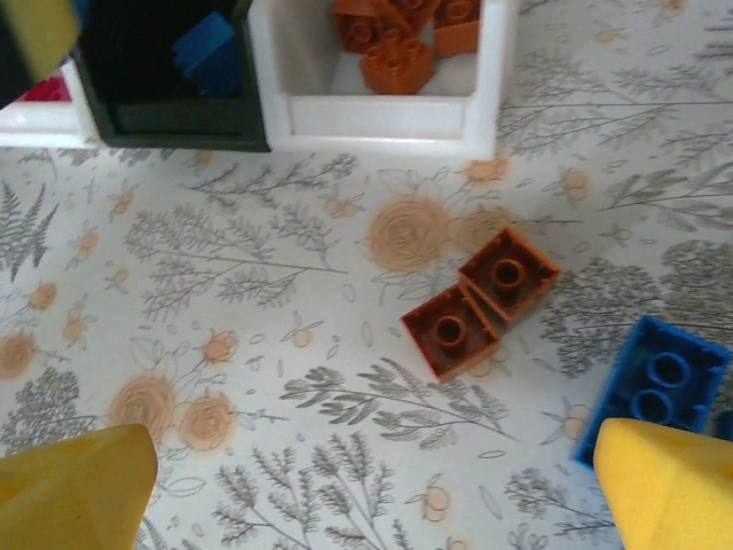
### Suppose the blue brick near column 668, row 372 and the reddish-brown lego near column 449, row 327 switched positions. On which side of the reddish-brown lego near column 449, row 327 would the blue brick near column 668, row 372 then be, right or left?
Left.

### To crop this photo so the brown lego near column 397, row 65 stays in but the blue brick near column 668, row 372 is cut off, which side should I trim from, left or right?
Right.

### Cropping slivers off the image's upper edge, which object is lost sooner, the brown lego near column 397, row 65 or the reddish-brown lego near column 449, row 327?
The brown lego.

